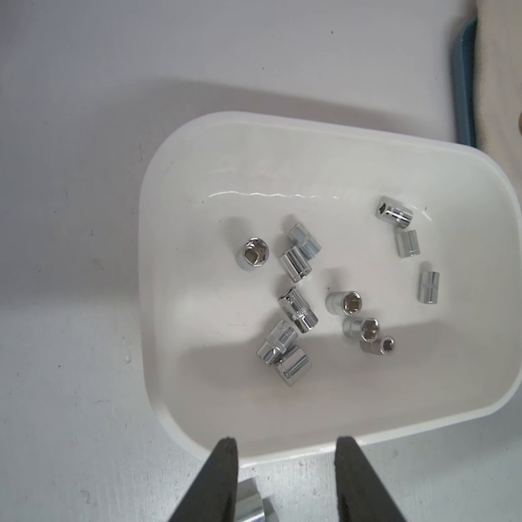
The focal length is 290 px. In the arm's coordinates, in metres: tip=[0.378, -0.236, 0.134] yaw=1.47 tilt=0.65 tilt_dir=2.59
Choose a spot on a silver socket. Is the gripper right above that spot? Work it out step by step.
Silver socket: pixel (344, 303)
Spot straight below the gripper: (214, 369)
Error right in the picture ≈ 0.096 m
Error up in the picture ≈ 0.043 m
Picture right, in the arm's axes = (cos(yaw), sin(yaw)) = (cos(1.47), sin(1.47)) = (0.101, 0.995)
Picture up, in the arm's axes = (-sin(yaw), cos(yaw)) = (-0.995, 0.101)
Move = error right · picture right + error up · picture up = 0.096 · (0.101, 0.995) + 0.043 · (-0.995, 0.101) = (-0.033, 0.100) m
Target = tip + move = (0.378, -0.236) + (-0.033, 0.100) = (0.345, -0.136) m
Length of the move = √((-0.033)² + 0.100²) = 0.105 m
Lined up (within 0.02 m)? 0.105 ≥ 0.02, so no
